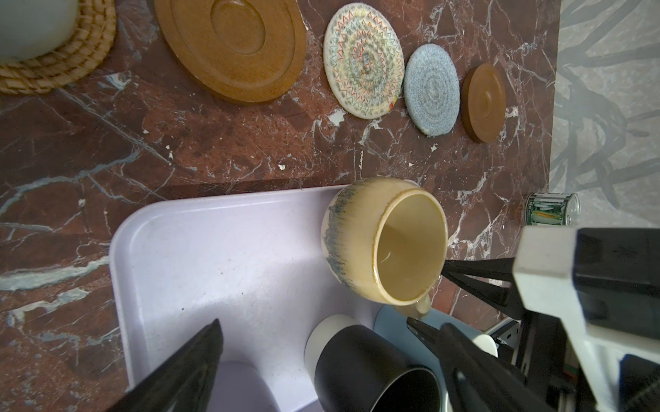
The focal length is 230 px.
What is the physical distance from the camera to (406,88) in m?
0.28

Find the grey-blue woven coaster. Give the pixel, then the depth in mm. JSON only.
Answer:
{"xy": [432, 89], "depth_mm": 299}

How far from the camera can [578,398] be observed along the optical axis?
121 mm

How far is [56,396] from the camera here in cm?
15.1

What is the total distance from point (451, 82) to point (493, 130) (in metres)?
0.12

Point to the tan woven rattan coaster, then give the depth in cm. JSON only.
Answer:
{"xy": [89, 54], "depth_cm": 14.3}

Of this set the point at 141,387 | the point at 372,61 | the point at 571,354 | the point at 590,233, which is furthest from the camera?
the point at 372,61

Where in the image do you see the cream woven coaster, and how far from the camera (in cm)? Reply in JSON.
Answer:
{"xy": [363, 60], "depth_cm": 24.3}

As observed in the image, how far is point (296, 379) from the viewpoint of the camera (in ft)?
0.77

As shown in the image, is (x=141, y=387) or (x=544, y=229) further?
(x=544, y=229)

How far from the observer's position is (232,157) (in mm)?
193

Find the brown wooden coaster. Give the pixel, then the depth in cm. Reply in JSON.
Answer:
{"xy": [232, 46], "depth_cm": 18.1}

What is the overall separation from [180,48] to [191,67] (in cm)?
1.2

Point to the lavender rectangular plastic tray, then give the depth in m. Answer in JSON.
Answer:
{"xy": [215, 250], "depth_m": 0.189}

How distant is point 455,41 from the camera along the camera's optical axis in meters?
0.33

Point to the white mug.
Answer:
[32,29]

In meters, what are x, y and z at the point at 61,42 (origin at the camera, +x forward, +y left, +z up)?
(0.129, 0.149, 0.085)

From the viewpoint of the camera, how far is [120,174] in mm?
159

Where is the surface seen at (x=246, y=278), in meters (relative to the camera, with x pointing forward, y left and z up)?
(0.203, 0.072, -0.060)

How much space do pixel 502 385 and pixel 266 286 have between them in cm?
18.5

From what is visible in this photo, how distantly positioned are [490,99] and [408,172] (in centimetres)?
20.2

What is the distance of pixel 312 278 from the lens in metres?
0.24

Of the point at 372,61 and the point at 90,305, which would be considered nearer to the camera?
the point at 90,305
